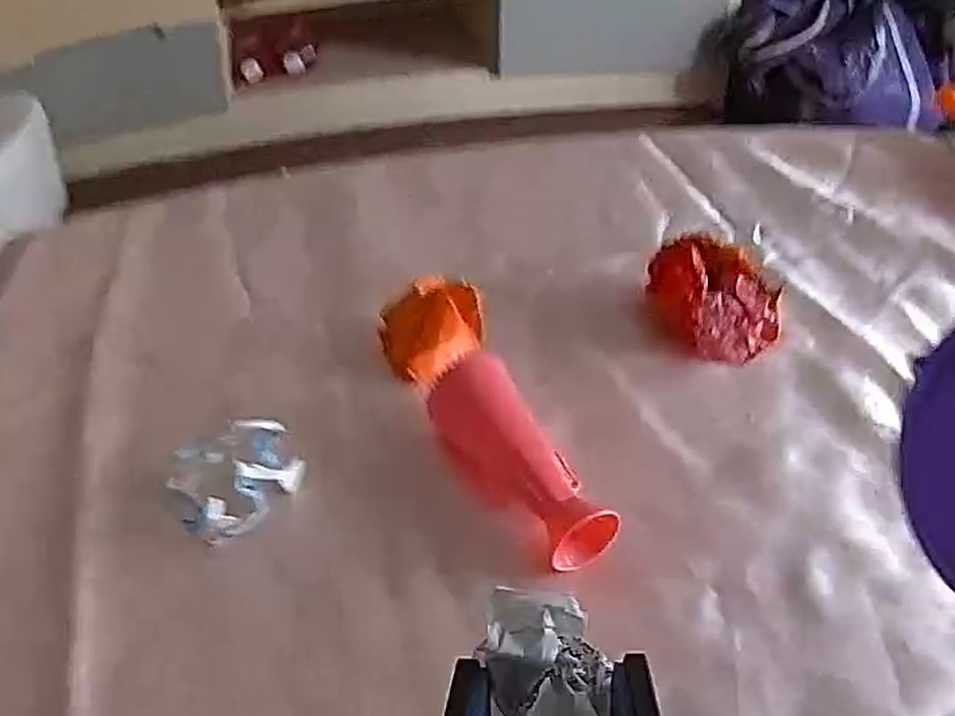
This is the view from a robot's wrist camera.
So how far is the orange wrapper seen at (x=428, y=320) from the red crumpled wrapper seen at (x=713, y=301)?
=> Approx. 13.1cm
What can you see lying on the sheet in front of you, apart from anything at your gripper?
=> A horn-shaped plastic object, an orange crumpled piece, a red crumpled wrapper and a clear-and-blue crumpled wrapper.
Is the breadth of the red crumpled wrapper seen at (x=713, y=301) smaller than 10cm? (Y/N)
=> Y
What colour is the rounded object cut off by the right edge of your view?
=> Purple.
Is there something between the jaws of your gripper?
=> Yes, a crumpled silvery piece is between the jaws.
